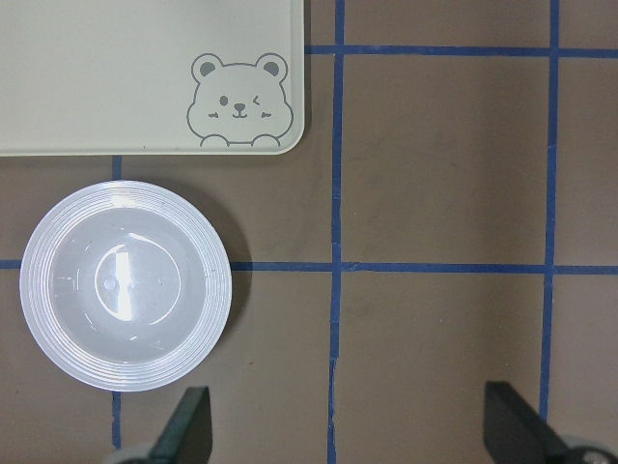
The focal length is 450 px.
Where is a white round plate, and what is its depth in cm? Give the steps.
Position in the image: (126, 279)
Endpoints: (20, 286), (231, 286)
Size in the image = 231 − 20 = 211 px
Physical size ≈ 22.3 cm
Distance from the camera = focal length × physical size ÷ size in the image = 450 × 22.3 ÷ 211 = 47.6 cm
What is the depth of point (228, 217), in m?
0.503
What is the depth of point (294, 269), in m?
0.505
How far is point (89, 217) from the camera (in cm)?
47.7
